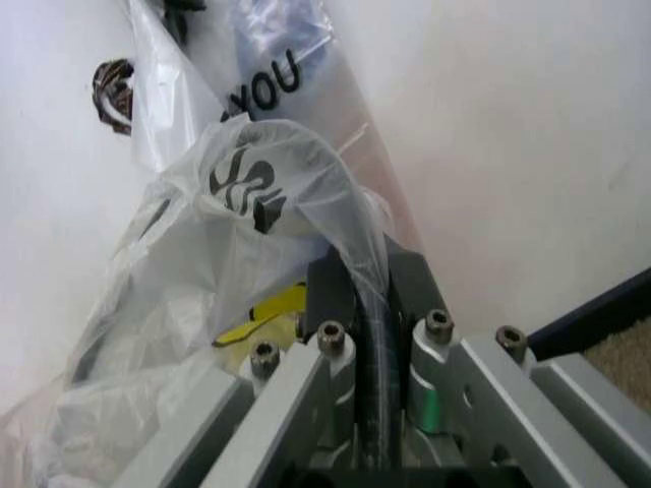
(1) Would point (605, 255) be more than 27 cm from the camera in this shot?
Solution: Yes
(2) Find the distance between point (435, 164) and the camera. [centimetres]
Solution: 37.5 cm, roughly.
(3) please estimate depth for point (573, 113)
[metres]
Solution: Maybe 0.347 m.
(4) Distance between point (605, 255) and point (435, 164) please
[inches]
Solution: roughly 9.0 in
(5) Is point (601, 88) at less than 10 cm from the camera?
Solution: No
